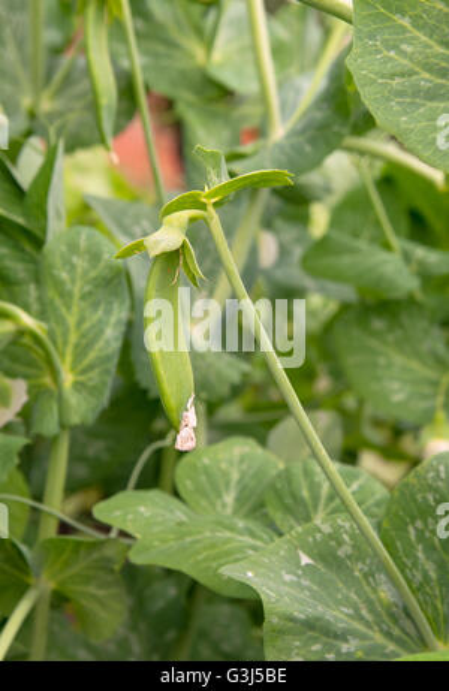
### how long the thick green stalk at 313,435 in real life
131 millimeters

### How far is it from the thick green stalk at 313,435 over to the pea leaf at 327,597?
62 millimeters

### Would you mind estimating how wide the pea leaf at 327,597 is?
56 millimeters

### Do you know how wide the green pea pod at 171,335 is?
10 millimeters

